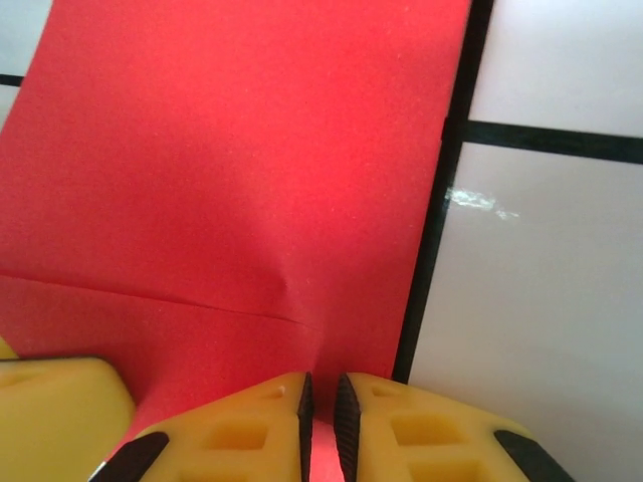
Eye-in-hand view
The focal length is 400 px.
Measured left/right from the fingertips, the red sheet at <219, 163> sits 2.8 cm left.
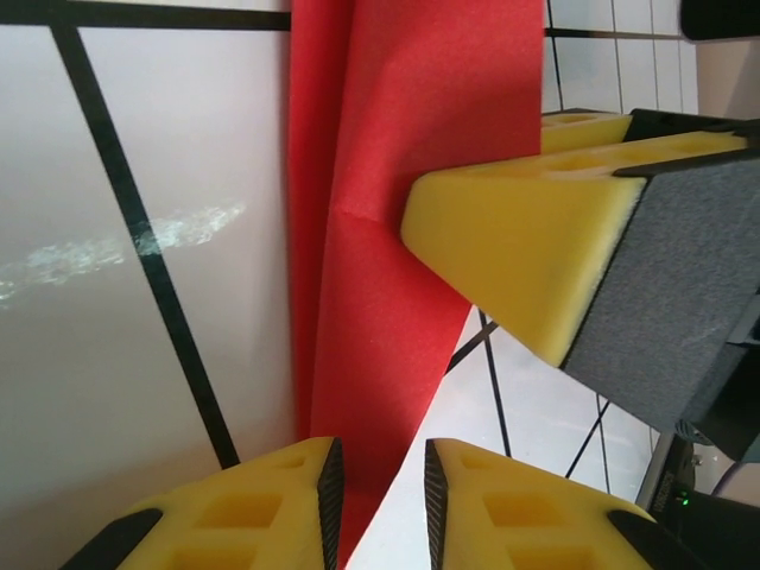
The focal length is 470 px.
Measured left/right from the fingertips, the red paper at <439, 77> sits 1.0 cm right.
